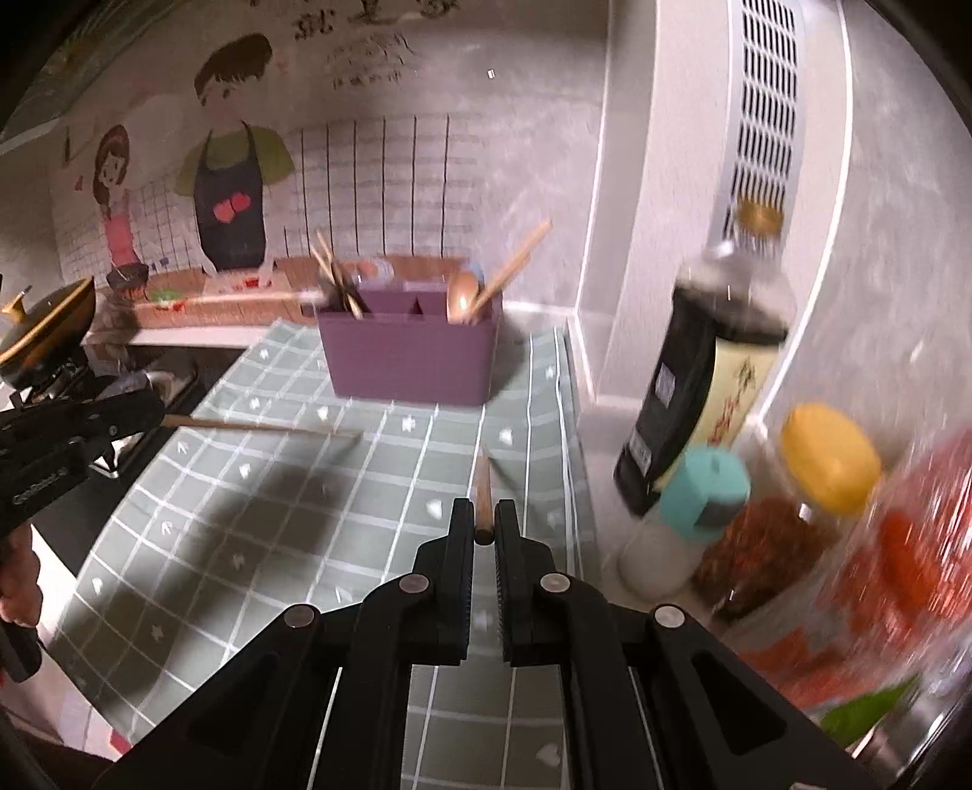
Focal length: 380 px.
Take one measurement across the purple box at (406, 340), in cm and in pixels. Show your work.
Real span ≈ 12.5 cm
Edge pixels: (402, 401), (411, 290)
Apparent span = √((411 - 402)² + (401 - 290)²) = 111 px
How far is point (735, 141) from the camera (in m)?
0.175
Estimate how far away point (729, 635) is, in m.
0.187
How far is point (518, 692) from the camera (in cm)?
18.7
